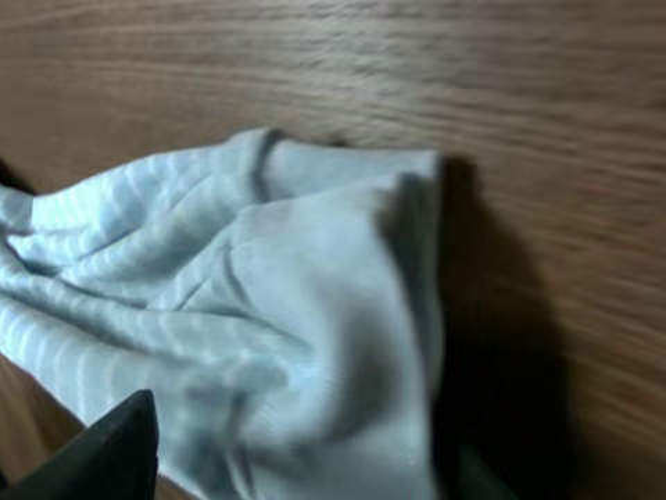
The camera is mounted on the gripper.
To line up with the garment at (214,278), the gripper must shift left.
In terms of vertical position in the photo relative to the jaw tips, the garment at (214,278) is further up.
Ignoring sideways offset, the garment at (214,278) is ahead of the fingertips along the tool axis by 0.9in.
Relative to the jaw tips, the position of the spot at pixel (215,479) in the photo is lower.
